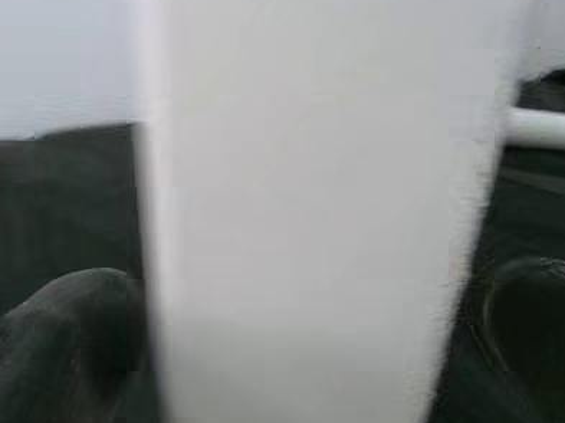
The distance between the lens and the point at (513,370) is 9cm.
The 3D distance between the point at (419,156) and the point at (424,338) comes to 3cm.
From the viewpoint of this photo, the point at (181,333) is 8cm away.
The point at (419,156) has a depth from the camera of 7cm.
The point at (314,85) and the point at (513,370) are 6cm apart.
